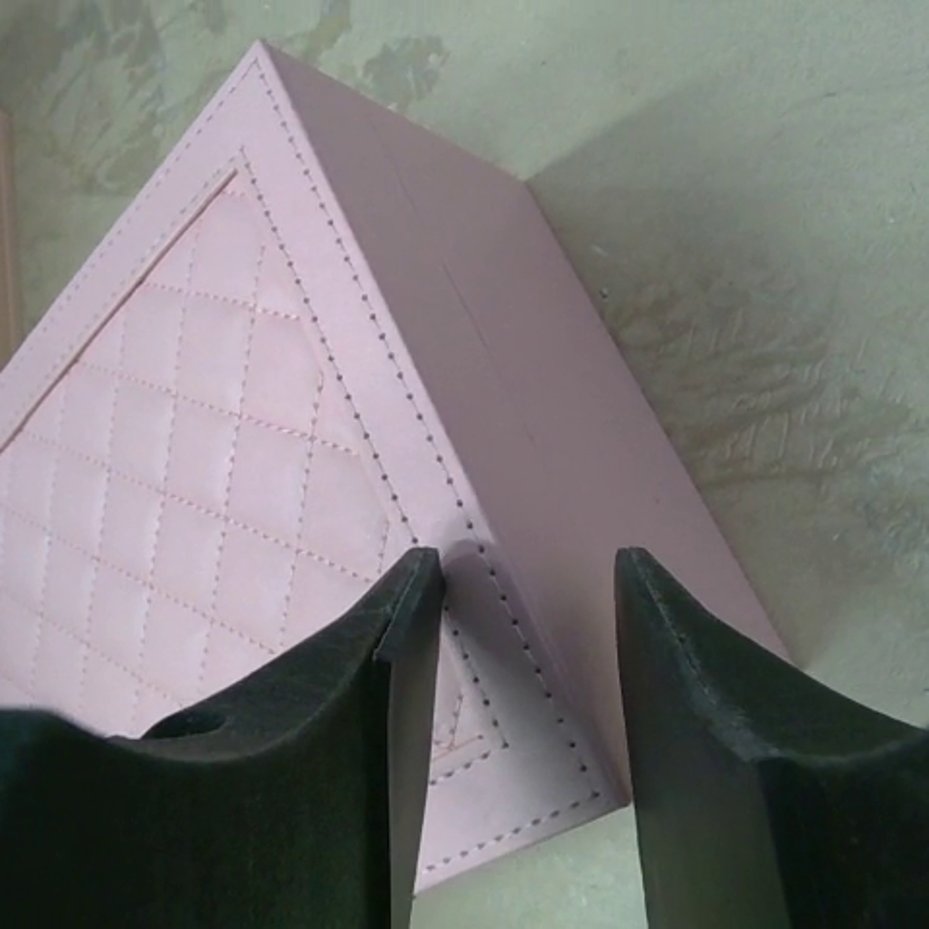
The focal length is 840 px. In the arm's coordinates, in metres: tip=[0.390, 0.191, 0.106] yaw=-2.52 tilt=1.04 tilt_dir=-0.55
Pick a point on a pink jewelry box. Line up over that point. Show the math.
Pink jewelry box: at (314, 386)
Going straight down, the gripper lands at: (529, 563)
Offset right in the image ≈ -0.047 m
Offset up in the image ≈ 0.035 m
Image right, in the arm's axes = (cos(yaw), sin(yaw)) = (cos(-2.52), sin(-2.52)) = (-0.813, -0.582)
Image up, in the arm's axes = (-sin(yaw), cos(yaw)) = (0.582, -0.813)
Move = offset right × image right + offset up × image up = -0.047 × (-0.813, -0.582) + 0.035 × (0.582, -0.813) = (0.059, -0.001) m
New position = tip + move = (0.390, 0.191) + (0.059, -0.001) = (0.449, 0.190) m
Distance to move = √(0.059² + (-0.001)²) = 0.059 m
Lined up already (within 0.02 m)? 0.059 ≥ 0.02, so no
